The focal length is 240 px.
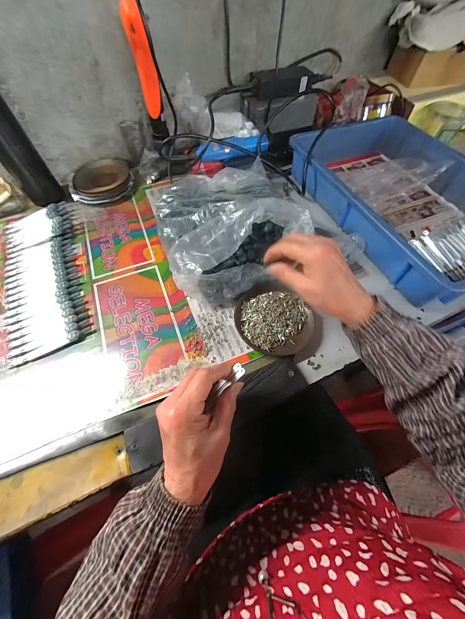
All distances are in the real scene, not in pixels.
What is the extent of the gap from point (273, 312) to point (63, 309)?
32.0 centimetres

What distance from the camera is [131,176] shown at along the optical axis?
53.3 centimetres

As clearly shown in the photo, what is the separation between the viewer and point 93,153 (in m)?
0.535

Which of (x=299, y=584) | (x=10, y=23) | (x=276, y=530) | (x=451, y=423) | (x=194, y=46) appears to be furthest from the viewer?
(x=194, y=46)

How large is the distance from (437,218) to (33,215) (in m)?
0.807

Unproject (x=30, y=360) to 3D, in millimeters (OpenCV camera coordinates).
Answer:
(-276, 70, 328)

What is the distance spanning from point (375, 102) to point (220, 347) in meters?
0.708

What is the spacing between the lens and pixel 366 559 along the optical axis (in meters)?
0.214

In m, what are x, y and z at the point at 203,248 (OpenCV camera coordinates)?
(-0.048, -0.101, 0.395)

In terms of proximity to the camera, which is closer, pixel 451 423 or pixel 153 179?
pixel 451 423

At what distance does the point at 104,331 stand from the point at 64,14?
0.505 m

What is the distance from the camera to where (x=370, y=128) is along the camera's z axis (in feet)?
1.853

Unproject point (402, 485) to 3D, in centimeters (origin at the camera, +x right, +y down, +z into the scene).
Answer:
(56.0, 58.0, 79.0)

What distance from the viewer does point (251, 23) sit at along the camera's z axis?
18.85 inches

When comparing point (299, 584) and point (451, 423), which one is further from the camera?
point (451, 423)

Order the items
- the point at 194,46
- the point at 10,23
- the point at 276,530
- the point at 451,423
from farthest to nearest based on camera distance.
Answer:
1. the point at 194,46
2. the point at 10,23
3. the point at 276,530
4. the point at 451,423

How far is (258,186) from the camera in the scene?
48.7 cm

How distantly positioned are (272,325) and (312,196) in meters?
0.336

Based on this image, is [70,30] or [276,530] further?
[70,30]

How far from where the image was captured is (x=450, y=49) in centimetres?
53.8

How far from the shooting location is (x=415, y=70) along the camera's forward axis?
0.574m

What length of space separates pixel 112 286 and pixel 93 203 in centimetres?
24.0

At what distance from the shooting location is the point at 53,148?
0.500 m
